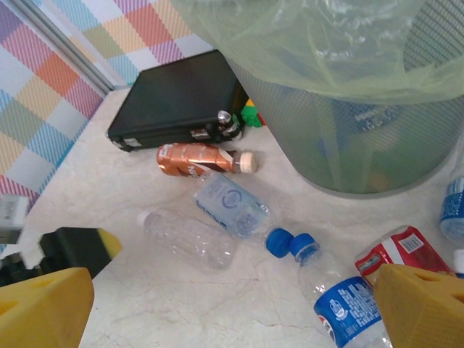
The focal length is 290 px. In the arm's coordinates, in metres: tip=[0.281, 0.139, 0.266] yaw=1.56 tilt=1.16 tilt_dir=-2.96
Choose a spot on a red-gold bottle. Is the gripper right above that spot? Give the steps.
Red-gold bottle: at (179, 159)
Spot straight below the gripper: below the picture
Gap right in the picture ≈ -0.176 m
Gap up in the picture ≈ 0.268 m
Picture right, in the arm's axes = (cos(yaw), sin(yaw)) = (cos(1.56), sin(1.56)) = (0.011, 1.000)
Picture up, in the arm's axes = (-sin(yaw), cos(yaw)) = (-1.000, 0.011)
Move = gap right × picture right + gap up × picture up = -0.176 × (0.011, 1.000) + 0.268 × (-1.000, 0.011) = (-0.270, -0.173) m
Goal = tip + move = (0.281, 0.139) + (-0.270, -0.173) = (0.011, -0.034) m
Length of the move = √((-0.270)² + (-0.173)²) = 0.321 m
Lined up (within 0.02 m)? 0.321 ≥ 0.02, so no
